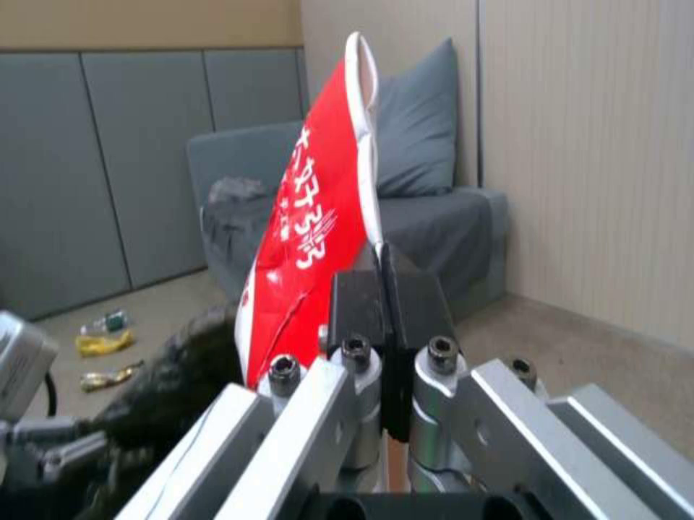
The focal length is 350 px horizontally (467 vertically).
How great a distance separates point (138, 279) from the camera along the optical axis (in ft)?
6.37

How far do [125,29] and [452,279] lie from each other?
1796mm

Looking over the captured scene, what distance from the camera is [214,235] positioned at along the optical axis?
1390 millimetres

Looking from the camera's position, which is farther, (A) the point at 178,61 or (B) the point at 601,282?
(A) the point at 178,61

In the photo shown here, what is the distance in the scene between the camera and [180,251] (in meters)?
2.03

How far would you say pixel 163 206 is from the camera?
6.363 feet

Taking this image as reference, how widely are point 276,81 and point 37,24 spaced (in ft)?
3.62

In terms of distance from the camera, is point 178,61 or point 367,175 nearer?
point 367,175

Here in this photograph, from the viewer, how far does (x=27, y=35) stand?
1.55 metres

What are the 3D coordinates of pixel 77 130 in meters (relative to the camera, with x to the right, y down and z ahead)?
(-1.308, -0.475, 1.691)

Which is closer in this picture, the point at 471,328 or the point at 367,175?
the point at 367,175

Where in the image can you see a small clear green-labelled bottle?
(108, 322)

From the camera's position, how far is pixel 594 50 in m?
0.90

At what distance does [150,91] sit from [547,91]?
1813 millimetres

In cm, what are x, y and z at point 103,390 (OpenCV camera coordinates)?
(-77.7, 30.7, 111.0)

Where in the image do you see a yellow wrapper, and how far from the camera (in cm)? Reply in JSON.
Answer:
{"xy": [105, 344], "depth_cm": 133.9}

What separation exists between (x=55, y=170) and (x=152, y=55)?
24.57 inches

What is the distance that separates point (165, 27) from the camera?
1799 mm

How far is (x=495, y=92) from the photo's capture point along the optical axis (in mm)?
1148
